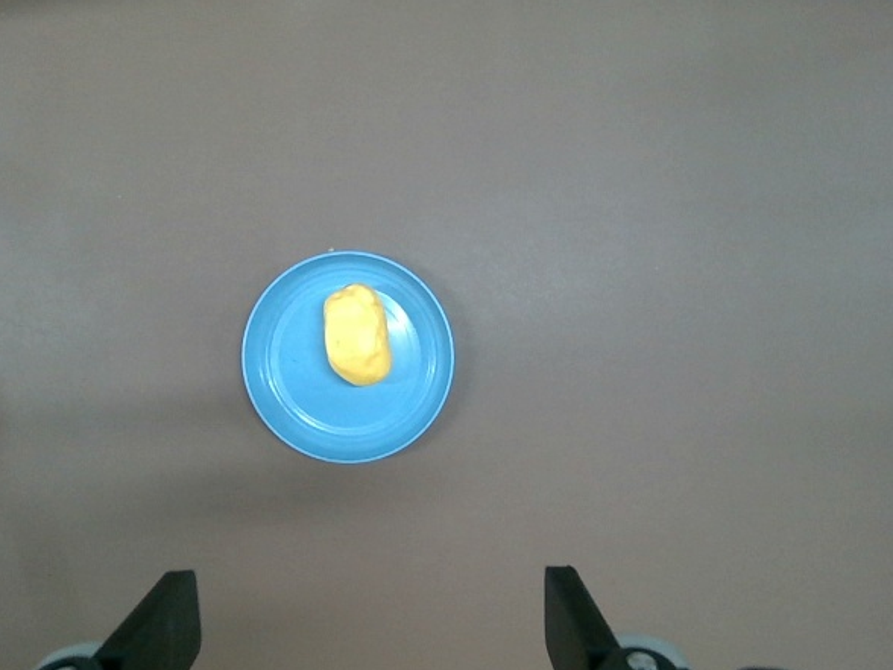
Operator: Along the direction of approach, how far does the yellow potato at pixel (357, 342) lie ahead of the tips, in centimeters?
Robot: The yellow potato at pixel (357, 342): 36 cm.
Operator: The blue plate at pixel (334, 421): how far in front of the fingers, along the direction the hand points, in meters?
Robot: Something like 0.40 m.
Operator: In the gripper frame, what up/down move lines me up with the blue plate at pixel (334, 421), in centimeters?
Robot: Move 4 cm down.
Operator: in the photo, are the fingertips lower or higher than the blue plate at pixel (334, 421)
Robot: In the photo, the fingertips appear lower than the blue plate at pixel (334, 421).
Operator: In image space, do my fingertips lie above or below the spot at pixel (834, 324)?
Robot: The fingertips appear below the spot at pixel (834, 324) in the picture.
